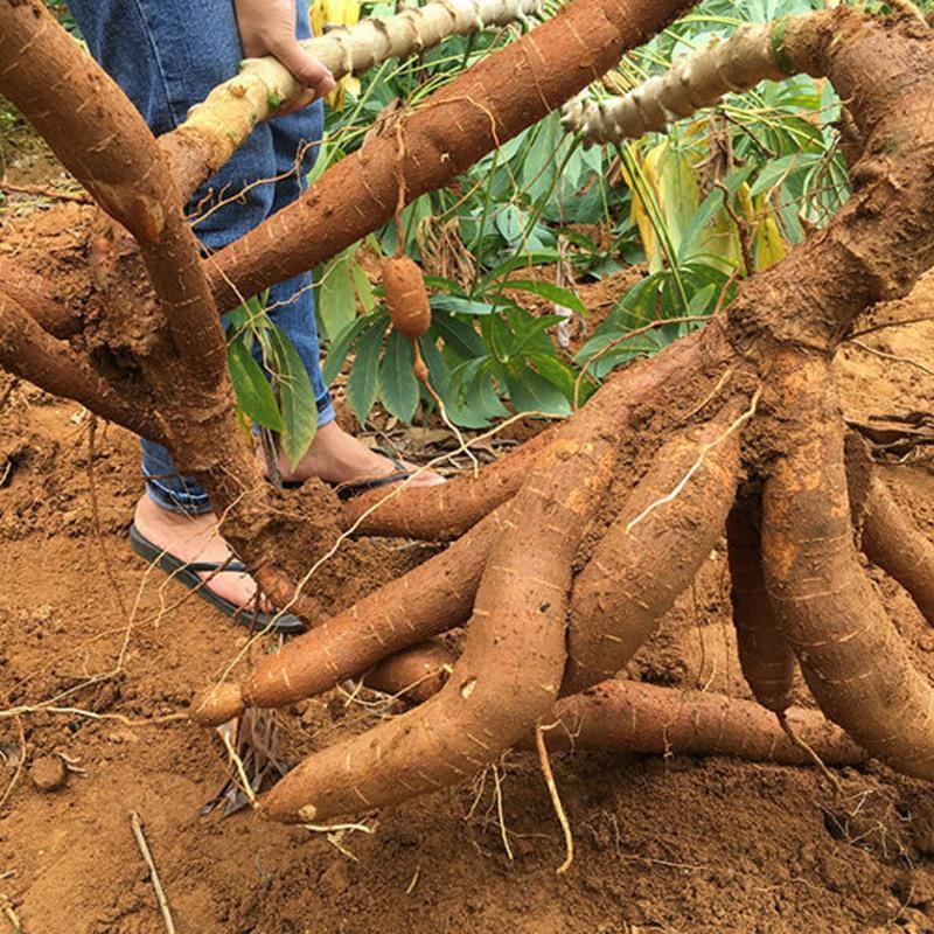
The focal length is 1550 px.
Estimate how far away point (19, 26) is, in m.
1.038
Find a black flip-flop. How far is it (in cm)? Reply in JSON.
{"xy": [204, 589], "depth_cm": 176.7}
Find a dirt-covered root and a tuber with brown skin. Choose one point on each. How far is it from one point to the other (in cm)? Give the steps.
Dirt-covered root: pixel (647, 719), depth ≈ 144.4 cm
Tuber with brown skin: pixel (486, 663), depth ≈ 122.7 cm
Offset across the image ≈ 17.3 cm
Depth offset = 144.4 - 122.7 = 21.7 cm
Straight-line distance = sqrt(offset across the image^2 + depth offset^2) = sqrt(17.3^2 + 21.7^2) = 27.8 cm
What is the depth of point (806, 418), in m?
1.255
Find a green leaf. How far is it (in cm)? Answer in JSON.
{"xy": [294, 398], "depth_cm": 166.6}
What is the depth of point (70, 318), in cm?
132.4
